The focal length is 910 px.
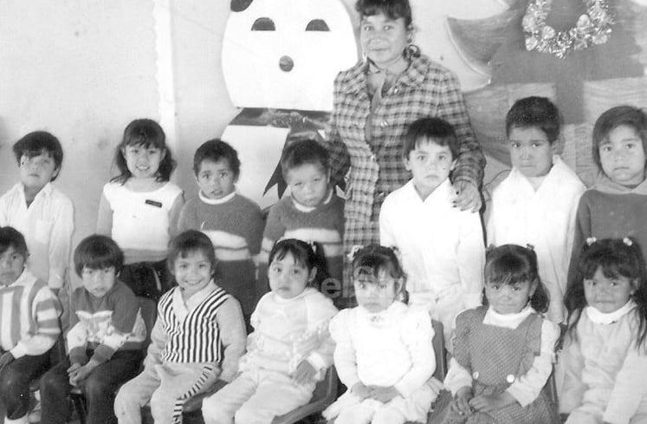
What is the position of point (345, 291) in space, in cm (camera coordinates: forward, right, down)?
(245, 6, 21)

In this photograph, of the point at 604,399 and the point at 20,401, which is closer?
the point at 604,399

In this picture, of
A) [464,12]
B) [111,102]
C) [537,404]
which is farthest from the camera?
[111,102]

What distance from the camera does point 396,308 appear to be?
215cm

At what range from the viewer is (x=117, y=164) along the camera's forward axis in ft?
9.15

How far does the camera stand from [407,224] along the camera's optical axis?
2.26 m

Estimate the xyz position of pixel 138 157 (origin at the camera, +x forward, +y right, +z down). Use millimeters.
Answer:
(2686, -546, -161)

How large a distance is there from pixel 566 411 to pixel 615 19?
942mm

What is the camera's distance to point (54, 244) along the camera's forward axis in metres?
2.81

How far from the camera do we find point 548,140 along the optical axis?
2.26 m

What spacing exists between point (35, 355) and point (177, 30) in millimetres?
1026

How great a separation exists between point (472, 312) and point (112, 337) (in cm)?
97

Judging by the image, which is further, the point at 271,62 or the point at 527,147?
the point at 271,62

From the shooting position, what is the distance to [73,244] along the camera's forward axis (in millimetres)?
2891

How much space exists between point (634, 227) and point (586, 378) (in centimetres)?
37

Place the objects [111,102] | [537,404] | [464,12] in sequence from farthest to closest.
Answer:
[111,102] → [464,12] → [537,404]

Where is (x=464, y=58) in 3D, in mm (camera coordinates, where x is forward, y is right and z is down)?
(2421, 374, -406)

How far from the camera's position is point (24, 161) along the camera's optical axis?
2.80m

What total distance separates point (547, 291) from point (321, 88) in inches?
34.9

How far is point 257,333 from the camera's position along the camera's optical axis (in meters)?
2.33

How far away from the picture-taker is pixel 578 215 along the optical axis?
2218 mm

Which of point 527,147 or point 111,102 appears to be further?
point 111,102

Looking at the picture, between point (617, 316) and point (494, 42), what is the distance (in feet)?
2.59
